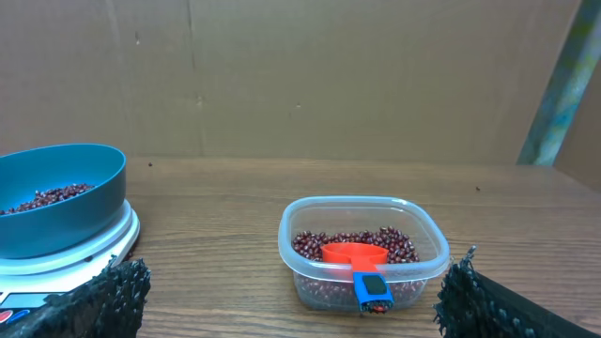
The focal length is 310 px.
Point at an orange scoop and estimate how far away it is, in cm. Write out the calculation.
Pixel: (341, 252)
Edges: (322, 252), (386, 261)
Apparent size = sqrt((386 - 322)^2 + (261 - 252)^2) = 65 px
True size ≈ 5.9 cm
Distance = focal length * true size / apparent size = 310 * 5.9 / 65 = 28.1 cm
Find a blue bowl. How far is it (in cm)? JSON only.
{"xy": [42, 230], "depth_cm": 27.8}
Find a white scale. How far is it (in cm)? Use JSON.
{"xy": [36, 277], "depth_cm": 29.4}
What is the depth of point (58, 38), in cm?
53.0
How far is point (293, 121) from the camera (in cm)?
59.6
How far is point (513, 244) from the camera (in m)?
0.398
